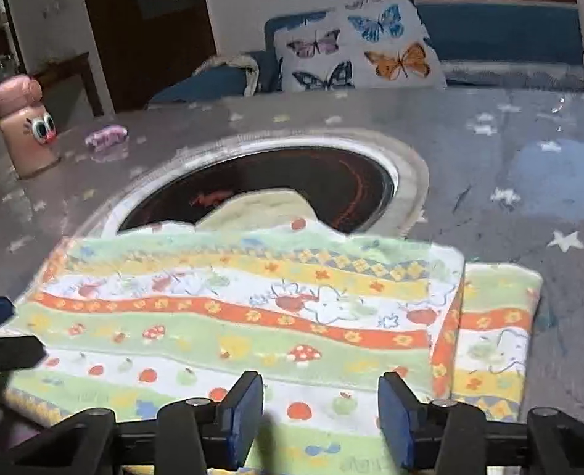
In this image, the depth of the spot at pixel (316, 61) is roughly five feet.
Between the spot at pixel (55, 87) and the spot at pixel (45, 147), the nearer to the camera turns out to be the spot at pixel (45, 147).
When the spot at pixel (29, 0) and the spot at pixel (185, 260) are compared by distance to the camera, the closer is the spot at pixel (185, 260).
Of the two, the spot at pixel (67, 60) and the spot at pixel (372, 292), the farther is the spot at pixel (67, 60).
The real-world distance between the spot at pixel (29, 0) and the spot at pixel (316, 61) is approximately eight feet.
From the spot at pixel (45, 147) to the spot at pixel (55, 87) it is nine feet.
